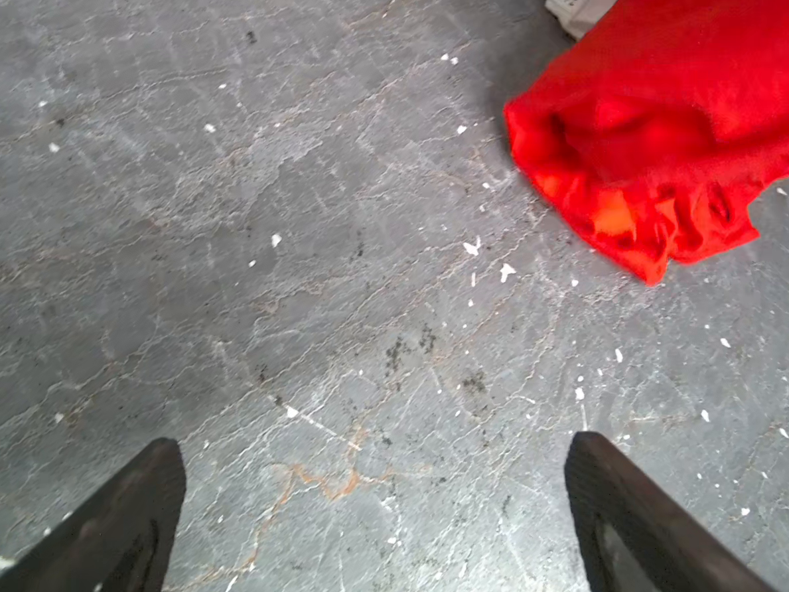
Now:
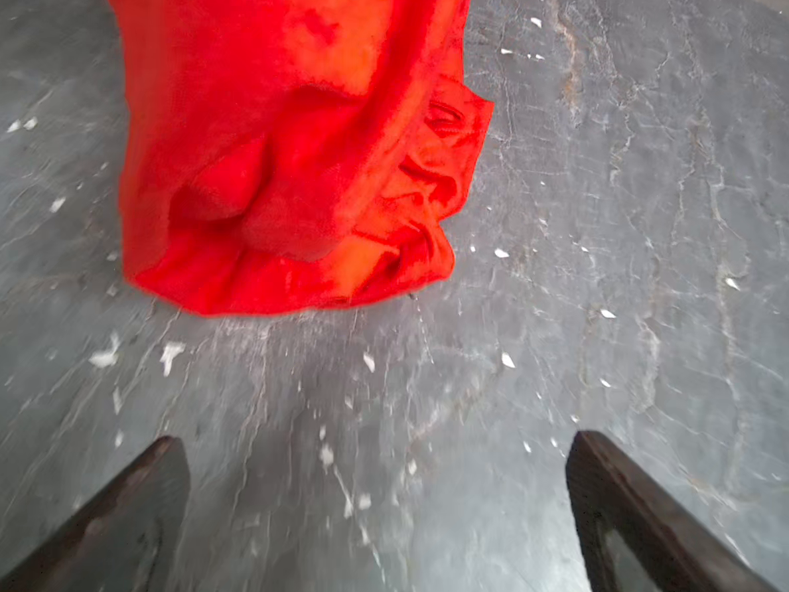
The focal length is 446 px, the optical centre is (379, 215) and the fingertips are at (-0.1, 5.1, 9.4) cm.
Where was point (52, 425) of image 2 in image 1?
[438, 270]
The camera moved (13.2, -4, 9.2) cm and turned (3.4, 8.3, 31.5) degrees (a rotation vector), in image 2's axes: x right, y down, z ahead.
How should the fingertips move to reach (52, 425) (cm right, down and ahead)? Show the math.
Match in image 1: (438, 270)
Lens distortion: small
Without the rotation = (438, 270) rotated by (-3.4, -8.3, -31.5) degrees = (403, 273)
Disparity in x = 403 − 52 = 351 px
Pixels from centre = 403 − 379 = 24 px
Depth = (focal length × move right − pixels from centre × move ahead) ÷ disparity = (446 × 13.2 − 24 × 9.2) ÷ 351 = (5887.2 − 220.8) ÷ 351 = 5666.4 ÷ 351 = 16.1 cm
Right of the camera ≈ -11.8 cm
Down from the camera ≈ 7.1 cm
Offset = (right, down, depth) − fingertips = (-11.8, 7.1, 16.1) − (-0.1, 5.1, 9.4) = (-11.7, 2.0, 6.7) cm
Between the fingers? no
